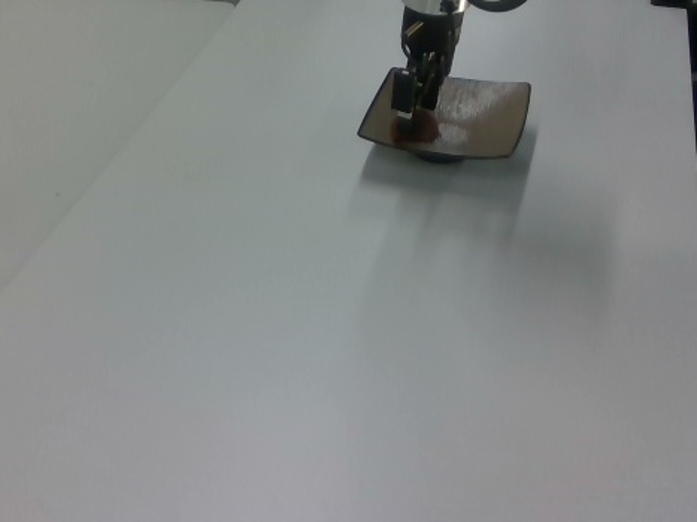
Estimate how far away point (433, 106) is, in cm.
127.6
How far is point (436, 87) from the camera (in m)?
1.260
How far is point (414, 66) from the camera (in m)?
1.170
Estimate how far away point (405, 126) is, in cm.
122.5
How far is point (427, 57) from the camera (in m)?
1.175
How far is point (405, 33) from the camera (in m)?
1.169
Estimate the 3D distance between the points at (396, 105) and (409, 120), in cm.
3.8
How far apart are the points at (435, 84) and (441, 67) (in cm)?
4.4
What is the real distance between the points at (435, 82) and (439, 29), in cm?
13.1
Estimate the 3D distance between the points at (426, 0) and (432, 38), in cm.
5.4
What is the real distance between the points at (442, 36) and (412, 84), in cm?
6.9
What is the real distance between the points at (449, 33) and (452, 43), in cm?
2.0
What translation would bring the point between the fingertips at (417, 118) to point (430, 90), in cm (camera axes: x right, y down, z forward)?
1.9, -4.0, 0.2
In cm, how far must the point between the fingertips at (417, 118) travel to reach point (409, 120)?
4.8
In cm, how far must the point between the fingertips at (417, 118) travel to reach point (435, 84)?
5.3
